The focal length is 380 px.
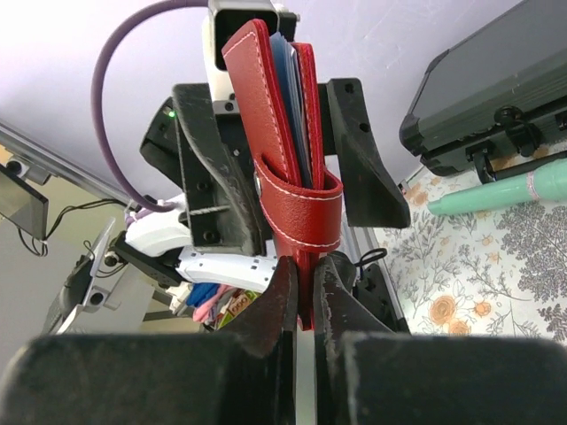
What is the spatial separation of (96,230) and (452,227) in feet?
2.312

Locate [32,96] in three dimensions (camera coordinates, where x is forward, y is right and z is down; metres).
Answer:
(0.700, -0.440, -0.204)

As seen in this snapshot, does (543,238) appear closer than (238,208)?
No

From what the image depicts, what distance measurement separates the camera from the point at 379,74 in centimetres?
67.7

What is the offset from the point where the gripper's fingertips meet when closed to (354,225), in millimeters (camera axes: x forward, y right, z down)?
(92, 36, -12)

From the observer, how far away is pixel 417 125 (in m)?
0.547

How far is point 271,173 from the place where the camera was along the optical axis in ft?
0.428

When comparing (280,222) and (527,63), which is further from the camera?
(527,63)

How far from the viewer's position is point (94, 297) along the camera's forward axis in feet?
2.673

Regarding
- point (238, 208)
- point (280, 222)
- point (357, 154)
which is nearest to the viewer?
point (280, 222)

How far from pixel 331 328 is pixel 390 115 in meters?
0.699

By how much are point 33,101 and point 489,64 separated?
0.746 m

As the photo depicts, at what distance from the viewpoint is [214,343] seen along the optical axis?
34mm

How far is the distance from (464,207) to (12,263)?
234.5 centimetres

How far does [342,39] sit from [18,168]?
631 millimetres

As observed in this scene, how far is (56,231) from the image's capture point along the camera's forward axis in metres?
0.847

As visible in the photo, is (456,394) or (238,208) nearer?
(456,394)

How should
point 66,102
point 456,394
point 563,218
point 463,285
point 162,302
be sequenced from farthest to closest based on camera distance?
point 162,302 → point 66,102 → point 463,285 → point 563,218 → point 456,394

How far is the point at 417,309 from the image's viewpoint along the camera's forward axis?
0.512 meters

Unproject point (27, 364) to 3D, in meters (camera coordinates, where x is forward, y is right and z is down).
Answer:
(0.034, -0.022, 0.013)

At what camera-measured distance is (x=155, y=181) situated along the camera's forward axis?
787 millimetres

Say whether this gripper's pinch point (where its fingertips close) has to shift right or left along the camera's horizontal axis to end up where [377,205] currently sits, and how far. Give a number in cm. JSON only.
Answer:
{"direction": "right", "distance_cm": 4.2}

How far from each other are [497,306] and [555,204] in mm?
136

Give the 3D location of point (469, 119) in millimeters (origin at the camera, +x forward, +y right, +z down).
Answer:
(485, 244, -122)

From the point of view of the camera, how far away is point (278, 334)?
0.074 metres

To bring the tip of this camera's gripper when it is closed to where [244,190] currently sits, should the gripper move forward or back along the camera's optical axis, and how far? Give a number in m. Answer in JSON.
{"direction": "forward", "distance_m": 0.037}

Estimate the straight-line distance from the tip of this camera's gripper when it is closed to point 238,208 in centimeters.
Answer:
4.9
